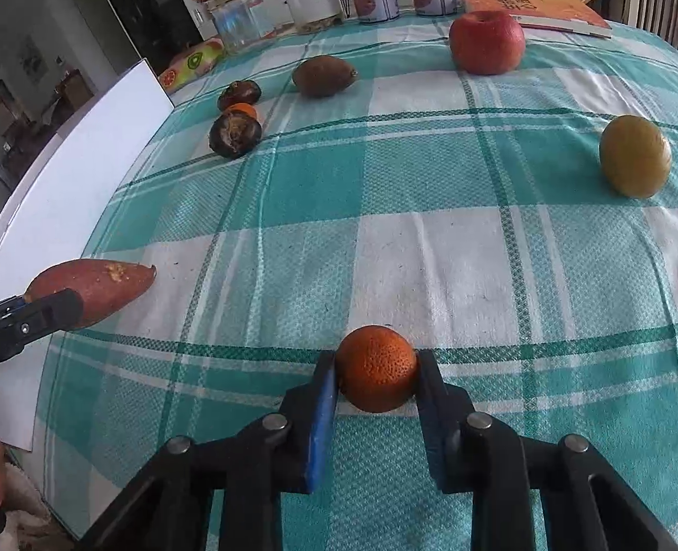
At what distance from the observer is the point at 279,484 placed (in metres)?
0.065

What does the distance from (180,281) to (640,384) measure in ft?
0.848

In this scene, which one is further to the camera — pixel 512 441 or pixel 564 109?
pixel 564 109

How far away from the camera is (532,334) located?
0.387 ft

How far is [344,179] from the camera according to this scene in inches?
7.76

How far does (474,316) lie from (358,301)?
0.053m

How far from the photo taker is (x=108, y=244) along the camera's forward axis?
0.260 meters

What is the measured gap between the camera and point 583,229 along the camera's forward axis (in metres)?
0.132

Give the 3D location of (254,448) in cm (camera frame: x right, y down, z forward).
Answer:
(-2.2, 4.2, 6.9)

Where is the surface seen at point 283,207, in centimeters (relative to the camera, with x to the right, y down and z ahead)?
(-3.6, -4.3, 20.0)

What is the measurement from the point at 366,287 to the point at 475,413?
0.086 meters

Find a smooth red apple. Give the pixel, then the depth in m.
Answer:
(485, 41), 0.190 m

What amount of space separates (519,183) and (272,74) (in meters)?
0.327

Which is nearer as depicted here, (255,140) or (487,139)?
(487,139)

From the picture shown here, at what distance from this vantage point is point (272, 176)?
0.220 m

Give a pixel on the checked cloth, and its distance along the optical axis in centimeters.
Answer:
(475, 241), 14.8 centimeters

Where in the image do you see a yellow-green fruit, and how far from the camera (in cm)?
[634,156], 10.8 cm

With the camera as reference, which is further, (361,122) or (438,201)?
(361,122)

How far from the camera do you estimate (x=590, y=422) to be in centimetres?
9.0

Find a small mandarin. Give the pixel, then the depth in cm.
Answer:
(377, 368), 10.6 cm

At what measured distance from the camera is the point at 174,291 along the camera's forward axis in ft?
0.632
